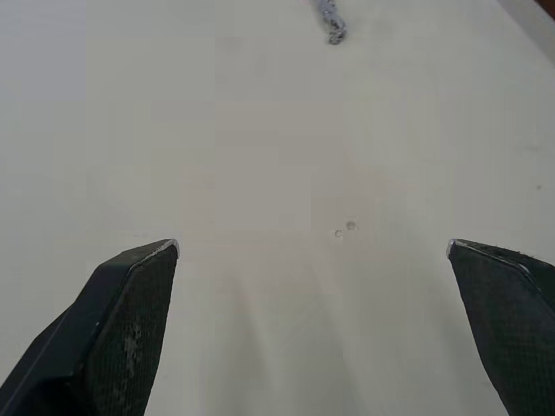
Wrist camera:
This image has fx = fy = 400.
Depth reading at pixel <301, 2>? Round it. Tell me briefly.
Close to 25 centimeters.
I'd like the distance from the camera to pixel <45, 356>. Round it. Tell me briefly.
Its depth is about 6 centimeters.
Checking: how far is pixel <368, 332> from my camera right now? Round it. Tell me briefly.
It's about 15 centimeters away.
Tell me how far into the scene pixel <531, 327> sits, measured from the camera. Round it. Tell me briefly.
About 7 centimeters from the camera.
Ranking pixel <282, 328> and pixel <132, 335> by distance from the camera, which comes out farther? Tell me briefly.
Pixel <282, 328> is the more distant one.
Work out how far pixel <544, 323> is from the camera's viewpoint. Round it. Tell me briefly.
Its depth is about 6 centimeters.
